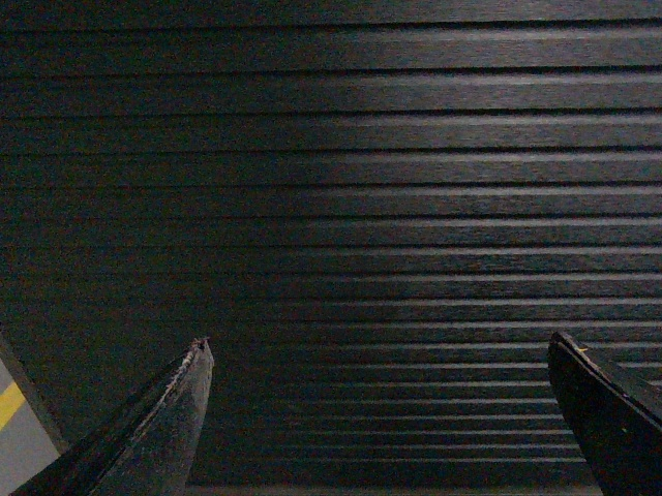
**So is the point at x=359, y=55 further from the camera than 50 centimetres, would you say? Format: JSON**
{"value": false}

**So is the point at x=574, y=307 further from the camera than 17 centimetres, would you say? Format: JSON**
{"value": true}

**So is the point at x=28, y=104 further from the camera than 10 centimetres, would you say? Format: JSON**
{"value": true}

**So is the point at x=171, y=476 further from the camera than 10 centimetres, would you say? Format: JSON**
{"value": false}

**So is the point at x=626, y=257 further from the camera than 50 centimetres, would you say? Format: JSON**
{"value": false}

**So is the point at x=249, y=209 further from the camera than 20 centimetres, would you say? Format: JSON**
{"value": true}

